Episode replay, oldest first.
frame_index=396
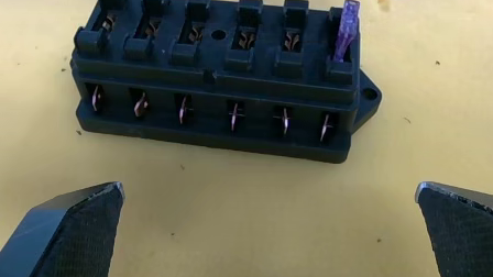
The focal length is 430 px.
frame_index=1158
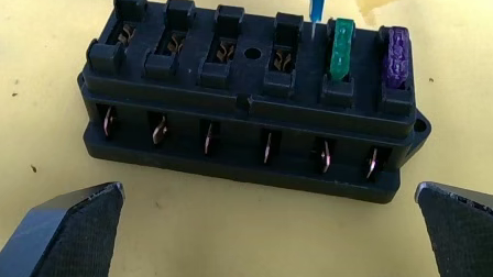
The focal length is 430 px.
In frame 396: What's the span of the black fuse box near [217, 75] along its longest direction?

About 99mm

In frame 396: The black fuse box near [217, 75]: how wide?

About 50mm

